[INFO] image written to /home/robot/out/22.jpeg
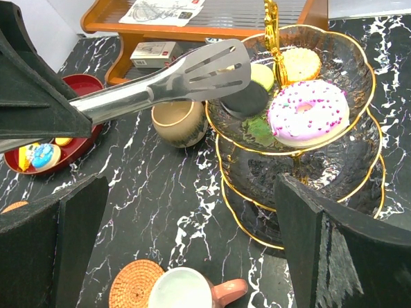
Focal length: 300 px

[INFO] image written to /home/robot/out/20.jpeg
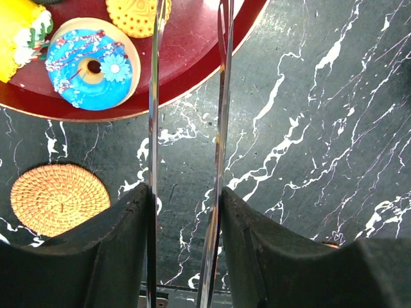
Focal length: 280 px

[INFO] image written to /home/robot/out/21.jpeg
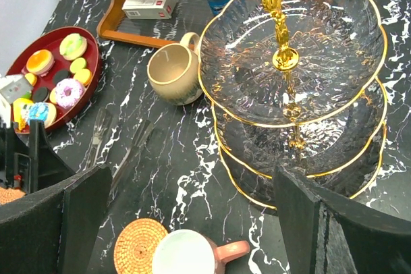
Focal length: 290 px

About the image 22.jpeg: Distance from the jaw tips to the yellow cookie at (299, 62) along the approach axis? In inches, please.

7.1

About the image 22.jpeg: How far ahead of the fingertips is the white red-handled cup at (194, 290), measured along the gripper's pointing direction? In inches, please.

0.5

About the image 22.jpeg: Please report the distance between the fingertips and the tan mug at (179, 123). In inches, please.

14.8

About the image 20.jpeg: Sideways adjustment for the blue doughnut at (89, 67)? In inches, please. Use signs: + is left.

3.1

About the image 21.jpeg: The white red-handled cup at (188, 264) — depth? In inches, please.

13.9

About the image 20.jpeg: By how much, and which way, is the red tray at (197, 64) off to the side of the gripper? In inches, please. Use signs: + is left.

-0.4

